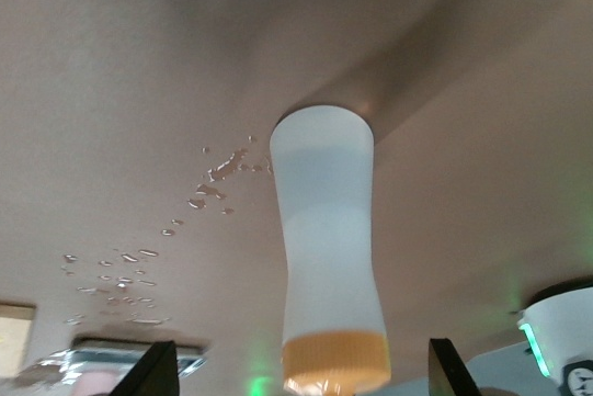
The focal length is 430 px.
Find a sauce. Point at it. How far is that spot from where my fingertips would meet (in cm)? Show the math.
Where the fingertips would meet: at (304, 345), depth: about 16.4 cm
Sauce: at (324, 244), depth: about 22.8 cm
Ahead = object depth - fingertip depth = 22.8 - 16.4 = 6.4 cm
Right of the fingertips: about 0.7 cm
Down from the fingertips: about -3.1 cm
Straight-line distance = sqrt(ahead^2 + right^2 + down^2) = sqrt(6.4^2 + 0.7^2 + (-3.1)^2) = 7.1 cm
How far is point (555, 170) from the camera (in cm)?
34.6
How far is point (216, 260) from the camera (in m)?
0.442
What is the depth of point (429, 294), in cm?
56.6
